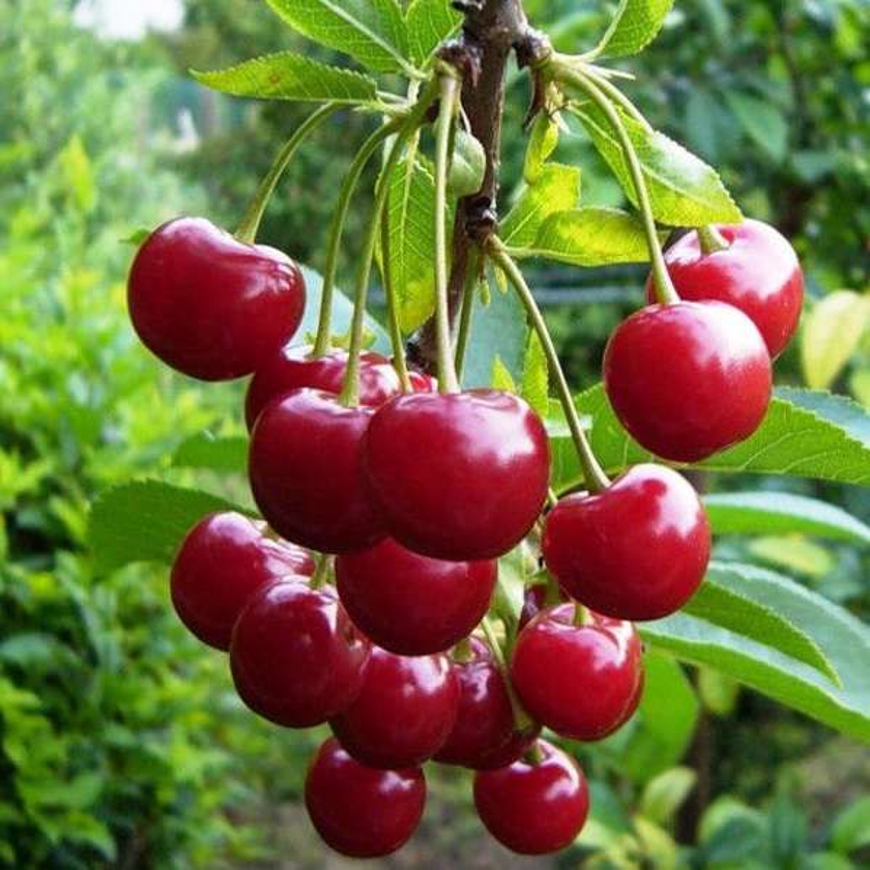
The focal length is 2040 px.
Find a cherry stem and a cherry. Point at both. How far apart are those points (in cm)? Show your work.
Cherry stem: at (441, 229), depth ≈ 23.9 cm
Cherry: at (457, 472), depth ≈ 22.7 cm
Gap across the image ≈ 2.8 cm
Depth gap = 23.9 − 22.7 = 1.2 cm
Total distance = √(gap across the image² + depth gap²) = √(2.8² + 1.2²) = 3.0 cm
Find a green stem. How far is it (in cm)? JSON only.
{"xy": [555, 367], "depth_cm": 25.8}
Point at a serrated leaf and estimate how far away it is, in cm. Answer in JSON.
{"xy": [291, 80], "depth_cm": 25.9}
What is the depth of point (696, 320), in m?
0.240
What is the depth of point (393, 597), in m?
0.243
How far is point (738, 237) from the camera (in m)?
0.263
